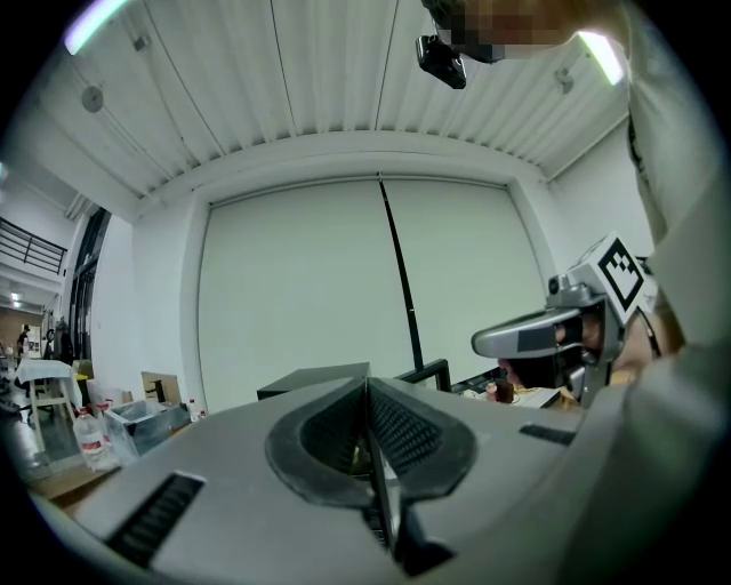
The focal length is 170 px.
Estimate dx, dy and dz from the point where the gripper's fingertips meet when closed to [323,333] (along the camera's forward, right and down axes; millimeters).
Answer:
(1104, -305, 235)

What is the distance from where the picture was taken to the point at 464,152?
4.589ft

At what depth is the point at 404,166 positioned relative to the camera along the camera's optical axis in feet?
4.738

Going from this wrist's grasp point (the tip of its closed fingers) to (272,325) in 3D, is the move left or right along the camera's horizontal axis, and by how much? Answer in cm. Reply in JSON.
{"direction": "left", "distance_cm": 69.6}

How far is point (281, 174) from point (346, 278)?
1138 millimetres

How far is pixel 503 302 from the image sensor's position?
1.411 metres

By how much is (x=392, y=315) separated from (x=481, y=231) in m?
1.310

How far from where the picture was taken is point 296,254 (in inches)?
51.38

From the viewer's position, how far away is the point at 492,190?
1.688 metres

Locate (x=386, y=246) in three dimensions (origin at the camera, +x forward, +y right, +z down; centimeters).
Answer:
(139.5, 18.2, -39.3)

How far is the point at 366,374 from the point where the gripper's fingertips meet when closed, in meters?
0.588

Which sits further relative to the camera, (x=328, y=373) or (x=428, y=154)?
(x=428, y=154)

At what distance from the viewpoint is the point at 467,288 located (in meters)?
1.391

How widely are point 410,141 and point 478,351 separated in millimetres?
1935

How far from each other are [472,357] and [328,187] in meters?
2.007

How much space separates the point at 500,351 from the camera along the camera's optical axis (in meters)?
0.173

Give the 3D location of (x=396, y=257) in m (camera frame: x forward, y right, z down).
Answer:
(1.383, 0.265, -0.295)

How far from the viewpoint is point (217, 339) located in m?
1.103

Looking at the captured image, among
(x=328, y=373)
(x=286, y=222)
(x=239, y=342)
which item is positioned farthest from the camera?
(x=286, y=222)

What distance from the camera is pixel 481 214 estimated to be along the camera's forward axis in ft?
5.164

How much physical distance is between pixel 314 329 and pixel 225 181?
1586mm

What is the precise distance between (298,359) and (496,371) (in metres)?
1.811

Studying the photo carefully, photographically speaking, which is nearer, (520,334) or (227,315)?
(520,334)

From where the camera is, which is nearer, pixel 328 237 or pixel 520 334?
pixel 520 334

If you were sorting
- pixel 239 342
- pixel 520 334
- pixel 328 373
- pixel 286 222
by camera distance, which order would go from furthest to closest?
pixel 286 222, pixel 239 342, pixel 328 373, pixel 520 334

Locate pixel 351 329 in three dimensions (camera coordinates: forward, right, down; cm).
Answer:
(123.8, -9.9, 26.5)

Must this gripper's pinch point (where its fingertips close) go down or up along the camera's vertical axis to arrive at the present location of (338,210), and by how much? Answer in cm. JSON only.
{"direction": "up", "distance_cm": 78.1}
